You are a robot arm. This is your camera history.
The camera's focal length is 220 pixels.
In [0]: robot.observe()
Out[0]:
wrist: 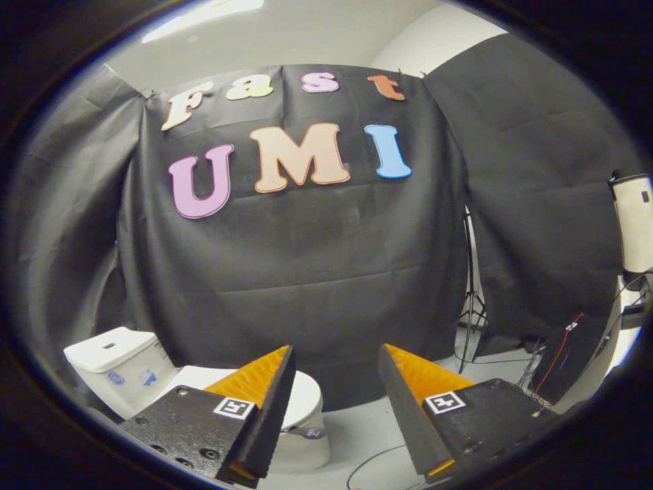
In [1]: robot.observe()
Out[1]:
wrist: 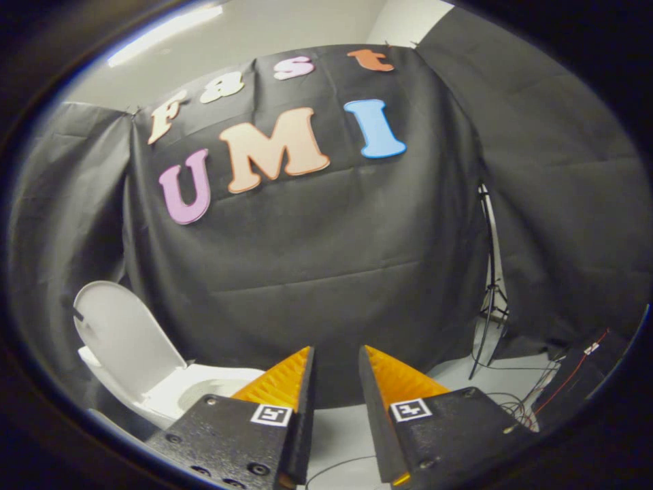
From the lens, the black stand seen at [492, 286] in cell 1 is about 28.8 inches away.
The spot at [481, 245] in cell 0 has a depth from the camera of 35.5 inches.
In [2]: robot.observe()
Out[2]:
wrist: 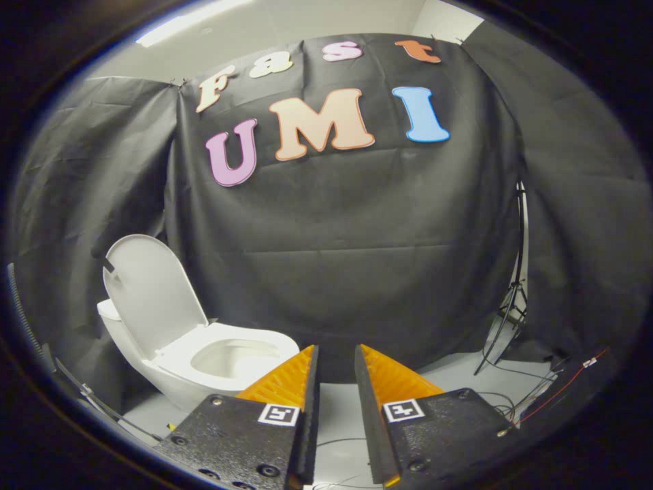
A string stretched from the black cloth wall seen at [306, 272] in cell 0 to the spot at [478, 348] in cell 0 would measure 41.8 inches.
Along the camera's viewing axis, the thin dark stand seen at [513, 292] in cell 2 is 26.4 inches out.
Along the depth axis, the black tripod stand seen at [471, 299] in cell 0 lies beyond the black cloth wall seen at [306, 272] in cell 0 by 6.5 inches.
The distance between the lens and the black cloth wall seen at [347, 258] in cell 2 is 28.9 inches.
